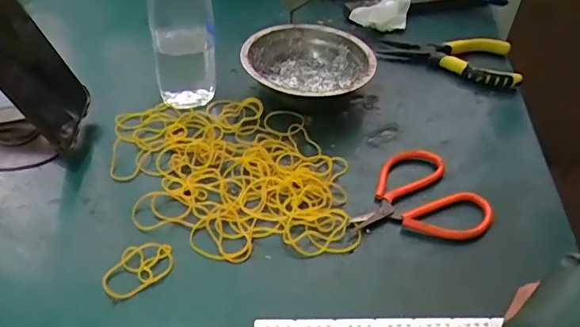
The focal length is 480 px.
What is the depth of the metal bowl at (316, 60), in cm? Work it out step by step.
Edges: (240, 60), (377, 60)
Real size across the view ~ 13.2 cm
Size in the image = 377 - 240 = 137 px
Distance from the camera = focal length * real size / size in the image = 480 * 13.2 / 137 = 46.2 cm
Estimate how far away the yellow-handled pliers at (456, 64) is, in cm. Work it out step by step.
Edges: (376, 49), (522, 75)
Real size across the view ~ 16.3 cm
Size in the image = sqrt((522 - 376)**2 + (75 - 49)**2) = 148 px
Distance from the camera = focal length * real size / size in the image = 480 * 16.3 / 148 = 52.9 cm
